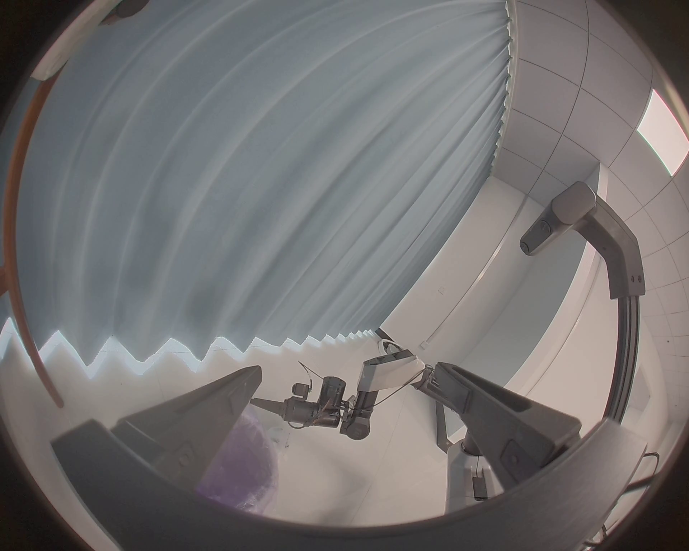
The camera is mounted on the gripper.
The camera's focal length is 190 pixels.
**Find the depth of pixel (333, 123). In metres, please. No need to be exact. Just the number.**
0.4

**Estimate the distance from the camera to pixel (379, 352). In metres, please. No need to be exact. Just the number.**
1.9

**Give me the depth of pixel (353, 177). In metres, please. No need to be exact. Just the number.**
0.6

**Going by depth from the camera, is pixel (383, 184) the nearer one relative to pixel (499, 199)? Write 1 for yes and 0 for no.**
1

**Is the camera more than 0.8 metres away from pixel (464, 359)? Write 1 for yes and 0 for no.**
1

